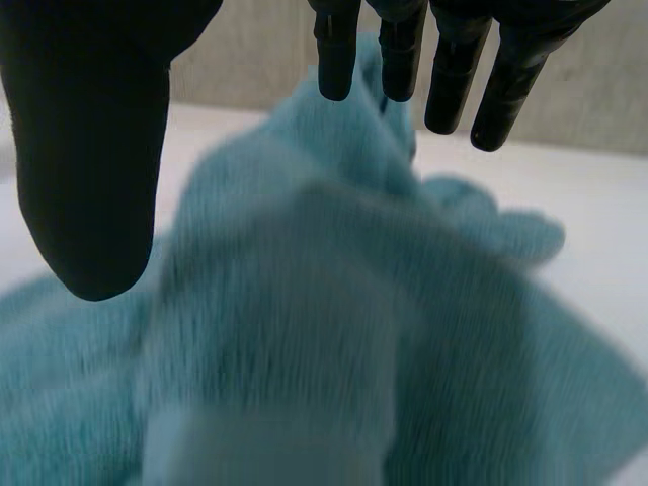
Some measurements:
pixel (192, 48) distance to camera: 28.1 in
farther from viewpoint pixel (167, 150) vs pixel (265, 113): pixel (265, 113)
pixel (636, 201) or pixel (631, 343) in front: pixel (631, 343)
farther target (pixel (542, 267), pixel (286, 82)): pixel (286, 82)
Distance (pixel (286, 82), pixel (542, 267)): 20.2 in
